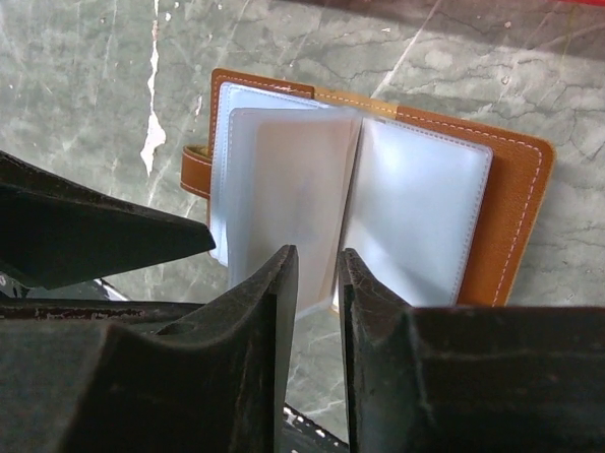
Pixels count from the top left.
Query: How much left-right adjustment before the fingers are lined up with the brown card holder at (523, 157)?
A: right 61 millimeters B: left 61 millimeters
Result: A
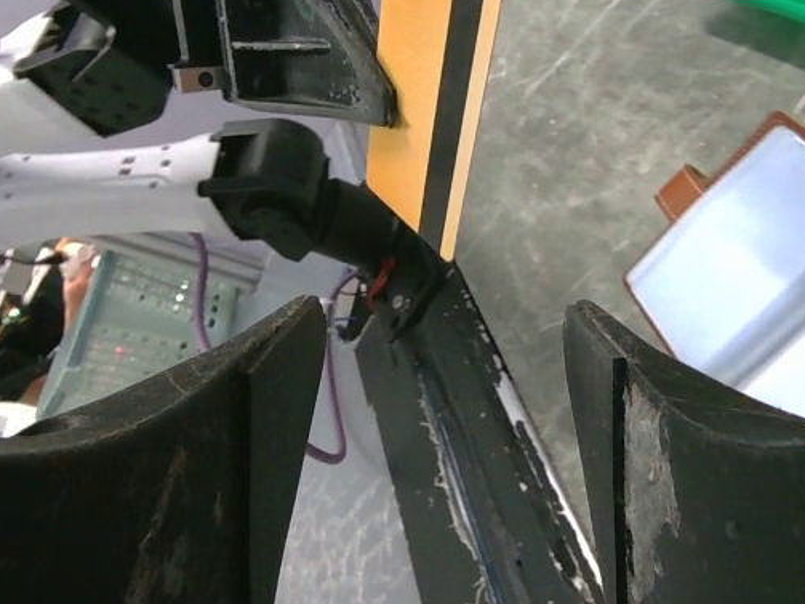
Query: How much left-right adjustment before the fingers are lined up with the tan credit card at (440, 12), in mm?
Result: left 5 millimeters
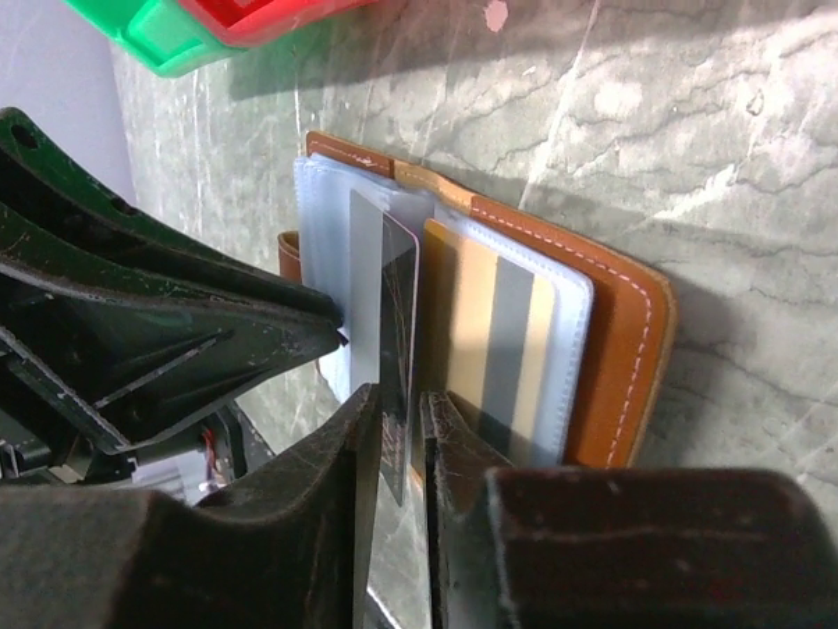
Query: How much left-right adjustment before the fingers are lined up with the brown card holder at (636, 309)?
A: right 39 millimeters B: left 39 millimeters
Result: A
